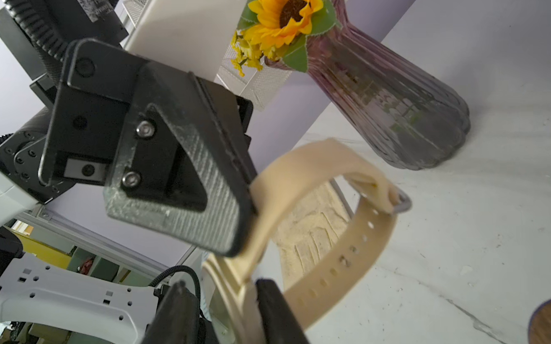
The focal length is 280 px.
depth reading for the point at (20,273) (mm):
307
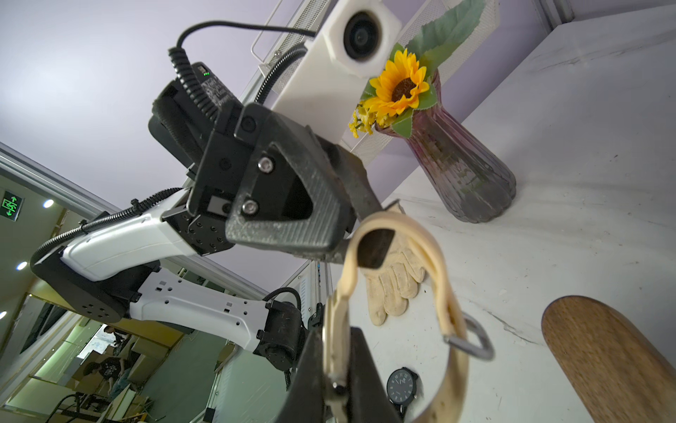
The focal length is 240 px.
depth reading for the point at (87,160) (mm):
576
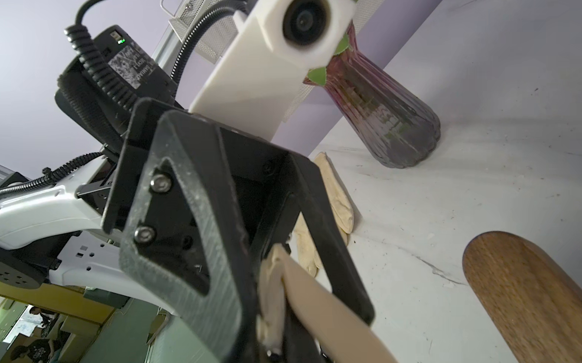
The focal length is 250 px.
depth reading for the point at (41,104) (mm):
494
